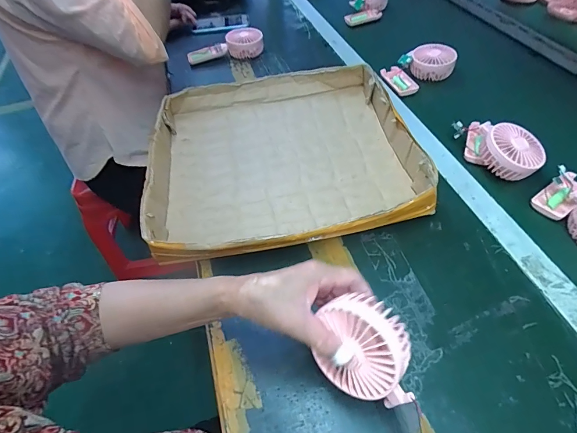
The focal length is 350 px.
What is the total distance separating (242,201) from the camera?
552 millimetres

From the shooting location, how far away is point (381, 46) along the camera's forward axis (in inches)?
39.05

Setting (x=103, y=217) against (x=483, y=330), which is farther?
(x=103, y=217)

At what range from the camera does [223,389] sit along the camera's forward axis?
38.3 centimetres

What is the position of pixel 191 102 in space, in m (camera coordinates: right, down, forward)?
(-0.193, -0.226, 0.696)

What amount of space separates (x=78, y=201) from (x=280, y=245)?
33.13 inches

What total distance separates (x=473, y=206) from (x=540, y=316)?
169 millimetres

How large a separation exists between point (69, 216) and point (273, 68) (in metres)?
1.659

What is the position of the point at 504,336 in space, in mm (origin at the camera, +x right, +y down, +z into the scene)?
(245, 136, 399)

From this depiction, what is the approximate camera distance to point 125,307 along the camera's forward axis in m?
0.347

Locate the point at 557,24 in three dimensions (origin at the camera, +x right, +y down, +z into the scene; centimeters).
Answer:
(71.5, -51.1, 93.5)

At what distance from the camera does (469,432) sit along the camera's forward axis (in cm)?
34.2

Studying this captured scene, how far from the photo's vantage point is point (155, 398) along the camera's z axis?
1124 mm

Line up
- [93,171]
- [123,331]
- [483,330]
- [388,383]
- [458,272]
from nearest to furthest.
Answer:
[388,383] < [123,331] < [483,330] < [458,272] < [93,171]

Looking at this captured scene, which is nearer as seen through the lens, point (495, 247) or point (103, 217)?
point (495, 247)

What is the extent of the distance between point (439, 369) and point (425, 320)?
0.054m

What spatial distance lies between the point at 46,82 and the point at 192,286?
0.667 metres

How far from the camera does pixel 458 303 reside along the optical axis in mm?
427

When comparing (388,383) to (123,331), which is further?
(123,331)

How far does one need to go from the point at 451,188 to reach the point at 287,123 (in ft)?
1.050

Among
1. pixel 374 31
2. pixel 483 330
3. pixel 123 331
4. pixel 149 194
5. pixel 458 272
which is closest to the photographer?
pixel 123 331

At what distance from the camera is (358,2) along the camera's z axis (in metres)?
1.007

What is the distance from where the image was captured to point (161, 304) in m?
0.342
